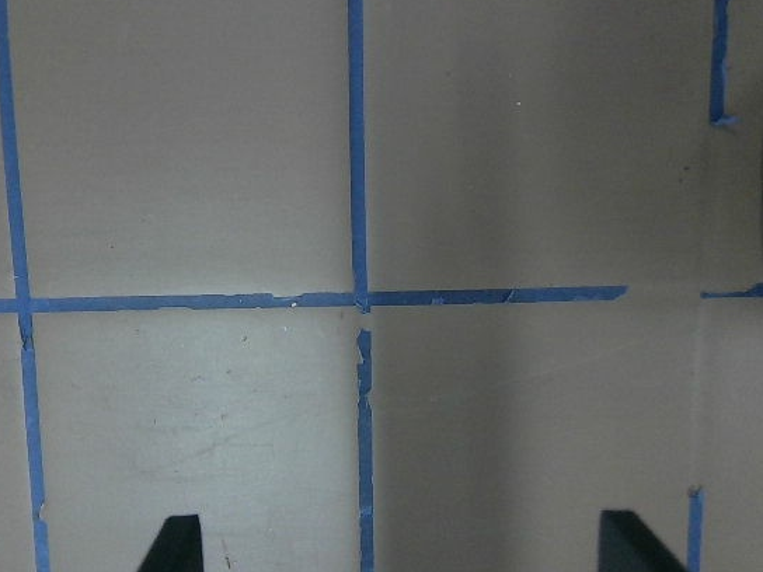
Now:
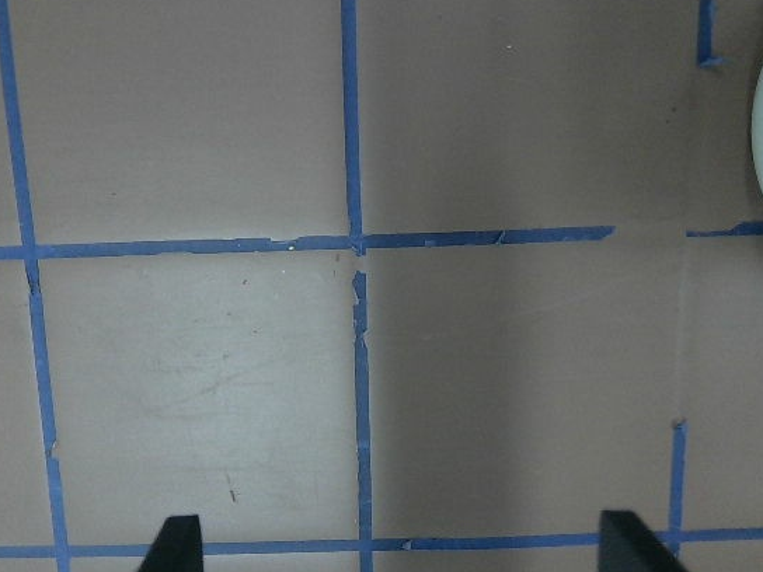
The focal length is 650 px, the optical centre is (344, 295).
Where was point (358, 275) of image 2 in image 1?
[362, 333]
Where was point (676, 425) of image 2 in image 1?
[693, 493]
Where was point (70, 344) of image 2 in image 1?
[63, 401]
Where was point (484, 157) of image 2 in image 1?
[493, 214]
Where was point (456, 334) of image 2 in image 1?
[464, 395]
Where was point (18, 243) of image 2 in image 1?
[13, 296]
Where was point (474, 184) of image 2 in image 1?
[483, 241]
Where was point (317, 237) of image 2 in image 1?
[321, 294]
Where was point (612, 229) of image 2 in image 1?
[624, 288]
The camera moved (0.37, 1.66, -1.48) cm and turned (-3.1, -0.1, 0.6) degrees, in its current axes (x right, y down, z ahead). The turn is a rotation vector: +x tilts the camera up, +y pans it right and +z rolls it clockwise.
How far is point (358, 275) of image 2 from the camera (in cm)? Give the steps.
Match in image 1: (362, 333)
Lens distortion: small
Corrected for the turn = (362, 333) rotated by (3.1, 0.1, -0.6) degrees = (363, 298)
Parallax in y = 298 − 275 = 23 px
Pixels from centre = 298 − 295 = 3 px
Depth = (focal length × move down − pixels from centre × move ahead) ÷ parallax = (650 × 1.66 − 3 × (-1.48)) ÷ 23 = (1079 − (-4.44)) ÷ 23 = 1083.44 ÷ 23 = 47.1 cm
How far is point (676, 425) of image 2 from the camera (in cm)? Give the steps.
Match in image 1: (693, 493)
Lens distortion: small
Corrected for the turn = (693, 493) rotated by (3.1, 0.1, -0.6) degrees = (691, 452)
Parallax in y = 452 − 425 = 27 px
Pixels from centre = 452 − 295 = 157 px
Depth = (focal length × move down − pixels from centre × move ahead) ÷ parallax = (650 × 1.66 − 157 × (-1.48)) ÷ 27 = (1079 − (-232.36)) ÷ 27 = 1311.36 ÷ 27 = 48.6 cm
